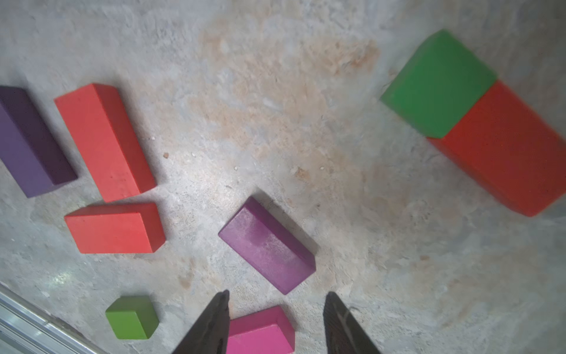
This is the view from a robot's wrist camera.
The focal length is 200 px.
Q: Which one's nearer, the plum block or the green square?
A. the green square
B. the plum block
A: A.
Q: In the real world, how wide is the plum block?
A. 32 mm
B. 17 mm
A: A.
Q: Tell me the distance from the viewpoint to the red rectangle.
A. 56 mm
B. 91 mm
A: B.
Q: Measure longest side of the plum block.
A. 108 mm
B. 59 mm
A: B.
